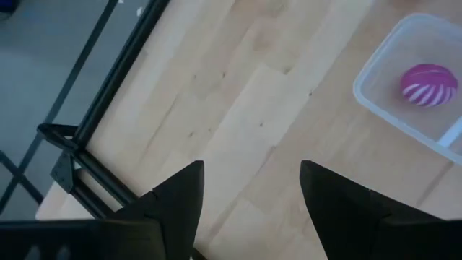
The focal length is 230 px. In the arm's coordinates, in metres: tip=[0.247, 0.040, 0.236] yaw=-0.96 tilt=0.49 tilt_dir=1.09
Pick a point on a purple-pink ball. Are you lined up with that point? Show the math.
Purple-pink ball: pixel (429, 81)
Going straight down, the gripper lands at: (280, 158)
Offset right in the picture ≈ 0.168 m
Offset up in the picture ≈ 0.087 m
Picture right, in the arm's axes = (cos(yaw), sin(yaw)) = (cos(-0.96), sin(-0.96)) = (0.574, -0.819)
Picture up, in the arm's axes = (-sin(yaw), cos(yaw)) = (0.819, 0.574)
Move = offset right × picture right + offset up × picture up = 0.168 × (0.574, -0.819) + 0.087 × (0.819, 0.574) = (0.168, -0.088) m
Goal = tip + move = (0.247, 0.040) + (0.168, -0.088) = (0.415, -0.048) m
Distance to move = √(0.168² + (-0.088)²) = 0.190 m
Lined up (within 0.02 m)? 0.190 ≥ 0.02, so no
